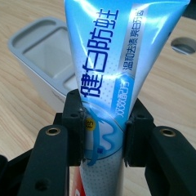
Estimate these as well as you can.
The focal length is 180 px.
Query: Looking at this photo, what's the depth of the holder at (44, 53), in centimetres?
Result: Approximately 21.5 cm
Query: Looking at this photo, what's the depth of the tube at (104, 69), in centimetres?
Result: Approximately 8.2 cm
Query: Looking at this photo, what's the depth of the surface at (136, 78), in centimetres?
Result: Approximately 8.3 cm
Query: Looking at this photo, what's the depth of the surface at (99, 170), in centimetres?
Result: Approximately 9.0 cm
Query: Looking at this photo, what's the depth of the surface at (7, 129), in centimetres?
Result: Approximately 27.4 cm
